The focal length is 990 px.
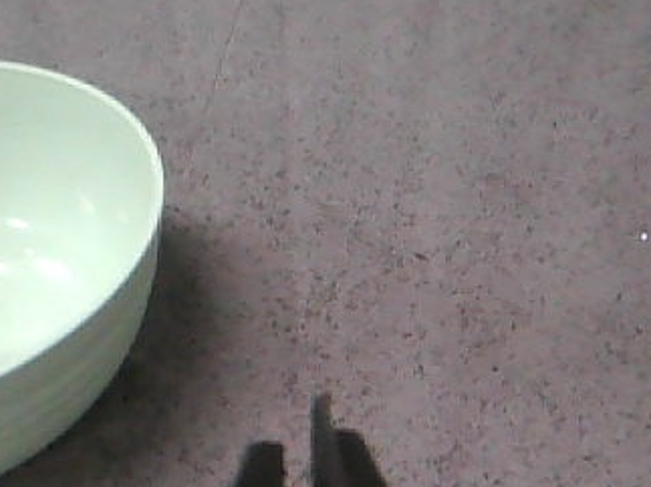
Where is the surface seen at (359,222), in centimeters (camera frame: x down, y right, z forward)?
(-1.0, 1.6, 47.8)

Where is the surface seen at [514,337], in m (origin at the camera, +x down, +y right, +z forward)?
(0.039, 0.079, 0.421)

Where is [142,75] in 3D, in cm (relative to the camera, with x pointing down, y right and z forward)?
(-9.9, -10.8, 57.9)

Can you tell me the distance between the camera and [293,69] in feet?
1.92

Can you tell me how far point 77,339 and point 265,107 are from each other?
0.923 feet

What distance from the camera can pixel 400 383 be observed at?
0.40 meters

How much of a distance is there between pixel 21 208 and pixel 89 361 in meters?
0.14

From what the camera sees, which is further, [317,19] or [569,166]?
[317,19]

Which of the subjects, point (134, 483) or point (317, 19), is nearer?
point (134, 483)

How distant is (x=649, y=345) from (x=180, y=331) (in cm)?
19.6

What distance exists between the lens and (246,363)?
1.340 ft

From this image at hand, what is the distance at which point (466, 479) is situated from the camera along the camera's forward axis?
36.6 cm

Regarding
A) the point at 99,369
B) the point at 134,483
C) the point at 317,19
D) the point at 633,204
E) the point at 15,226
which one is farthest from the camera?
the point at 317,19

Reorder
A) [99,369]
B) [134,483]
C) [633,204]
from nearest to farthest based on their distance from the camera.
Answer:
1. [99,369]
2. [134,483]
3. [633,204]

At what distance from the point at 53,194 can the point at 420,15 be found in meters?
0.30

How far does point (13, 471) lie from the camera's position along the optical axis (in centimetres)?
36.6

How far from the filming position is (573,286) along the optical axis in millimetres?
444

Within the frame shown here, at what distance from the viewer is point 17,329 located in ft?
1.34

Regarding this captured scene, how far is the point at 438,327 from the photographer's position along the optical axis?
0.43 meters

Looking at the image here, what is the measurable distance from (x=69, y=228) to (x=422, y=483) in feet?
0.59

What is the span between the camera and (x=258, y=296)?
0.44 meters

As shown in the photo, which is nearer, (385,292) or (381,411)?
(381,411)

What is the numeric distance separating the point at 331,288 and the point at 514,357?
0.280ft
